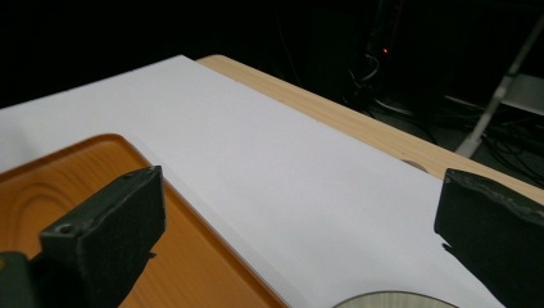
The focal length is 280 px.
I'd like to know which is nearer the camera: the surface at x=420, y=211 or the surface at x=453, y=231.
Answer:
the surface at x=453, y=231
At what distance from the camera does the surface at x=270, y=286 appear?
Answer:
about 9.2 inches
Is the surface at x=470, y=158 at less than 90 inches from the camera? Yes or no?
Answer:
yes
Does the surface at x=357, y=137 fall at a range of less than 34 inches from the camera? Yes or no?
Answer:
yes
